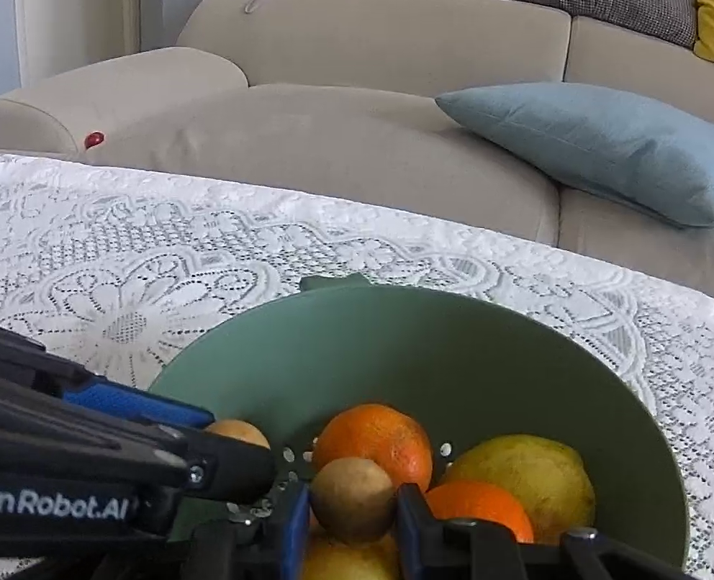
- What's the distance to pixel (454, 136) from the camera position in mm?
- 779 mm
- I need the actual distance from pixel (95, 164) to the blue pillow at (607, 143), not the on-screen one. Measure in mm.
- 700 mm
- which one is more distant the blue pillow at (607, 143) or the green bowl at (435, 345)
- The blue pillow
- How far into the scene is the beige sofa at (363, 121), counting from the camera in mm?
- 803 mm
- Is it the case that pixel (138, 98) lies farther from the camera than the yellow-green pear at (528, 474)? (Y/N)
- Y
